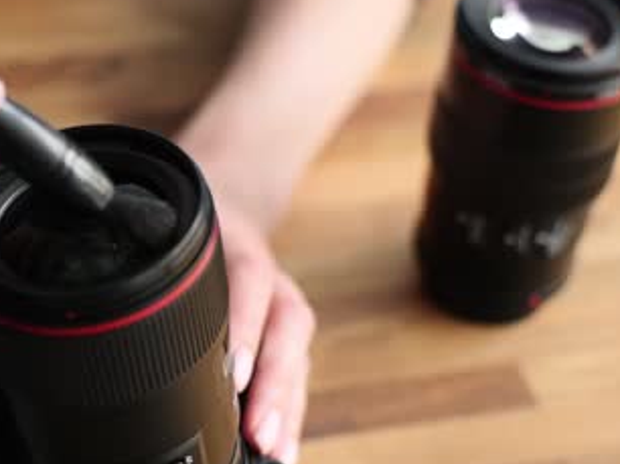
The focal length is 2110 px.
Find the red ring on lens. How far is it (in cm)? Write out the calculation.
Location: (116, 321)
Endpoints: (1, 325), (215, 254)
Span in pixels = √((215 − 1)² + (325 − 254)²) = 225 px
True span ≈ 7.4 cm
Distance from the camera = focal length × true span / span in pixels = 2110 × 7.4 / 225 = 69.4 cm
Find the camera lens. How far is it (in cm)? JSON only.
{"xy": [110, 357], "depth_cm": 69.1}
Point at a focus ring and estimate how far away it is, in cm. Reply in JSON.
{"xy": [110, 349], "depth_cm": 68.8}
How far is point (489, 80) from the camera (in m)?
0.855
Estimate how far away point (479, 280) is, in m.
0.939
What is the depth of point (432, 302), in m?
0.971
